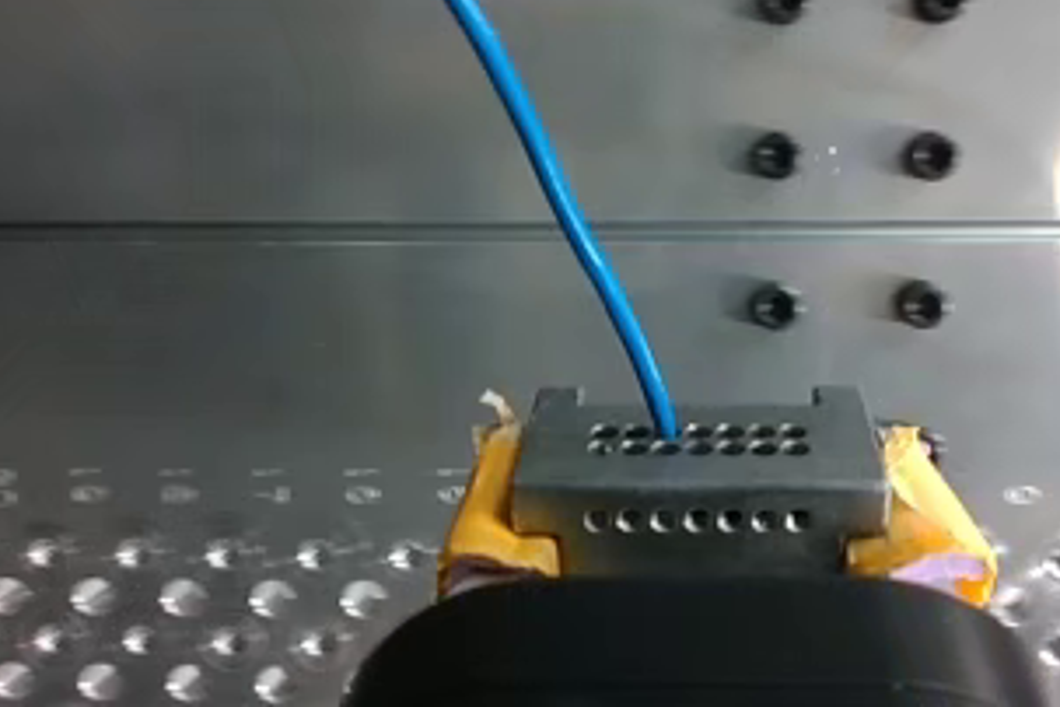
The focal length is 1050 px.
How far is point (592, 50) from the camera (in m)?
0.211
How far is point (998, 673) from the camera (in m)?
0.080
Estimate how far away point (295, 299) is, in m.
0.221
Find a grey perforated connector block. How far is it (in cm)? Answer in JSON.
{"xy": [743, 498], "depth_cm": 11.4}
